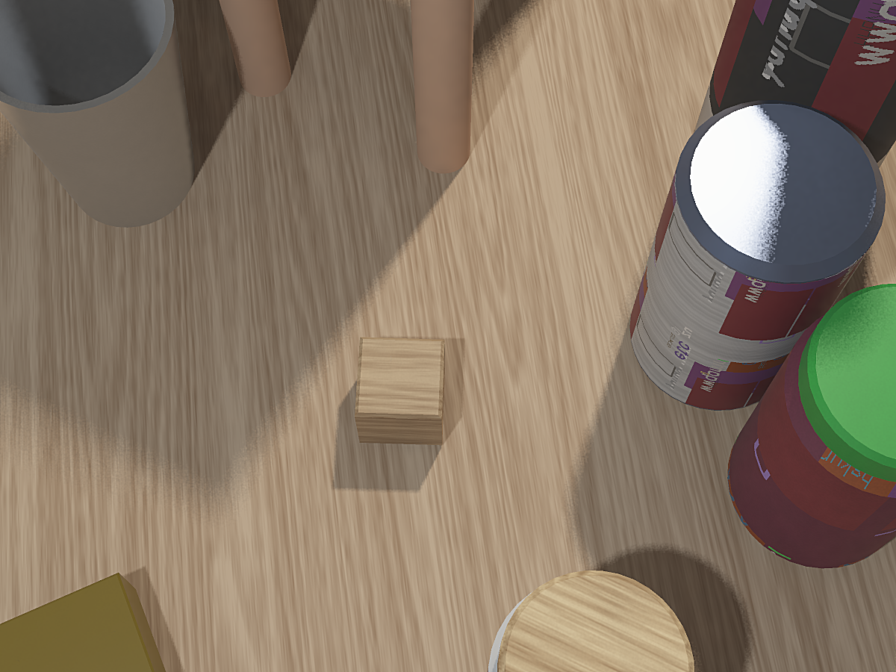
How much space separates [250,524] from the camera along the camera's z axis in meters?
0.489

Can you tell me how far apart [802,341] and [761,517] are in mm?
81

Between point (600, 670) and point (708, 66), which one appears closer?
point (600, 670)

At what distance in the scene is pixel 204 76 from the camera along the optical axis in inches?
22.38

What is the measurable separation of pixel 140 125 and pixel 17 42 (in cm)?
6.5

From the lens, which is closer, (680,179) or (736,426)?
(680,179)

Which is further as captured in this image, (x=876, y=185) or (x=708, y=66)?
(x=708, y=66)

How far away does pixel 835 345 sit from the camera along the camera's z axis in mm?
391

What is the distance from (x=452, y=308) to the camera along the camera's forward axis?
1.721 ft

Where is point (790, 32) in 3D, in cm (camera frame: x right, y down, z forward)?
(11.4, -10.1, 43.4)

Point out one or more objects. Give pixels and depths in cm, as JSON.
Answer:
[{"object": "cube", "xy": [400, 390], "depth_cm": 47.6}]

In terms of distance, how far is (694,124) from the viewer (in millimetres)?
559

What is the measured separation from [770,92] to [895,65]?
0.047 m

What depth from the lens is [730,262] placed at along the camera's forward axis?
1.311ft

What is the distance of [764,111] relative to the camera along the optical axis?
418mm

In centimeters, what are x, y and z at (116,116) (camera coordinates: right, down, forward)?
(-11.5, -7.6, 45.3)

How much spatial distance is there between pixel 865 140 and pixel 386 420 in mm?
203

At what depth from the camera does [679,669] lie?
370mm
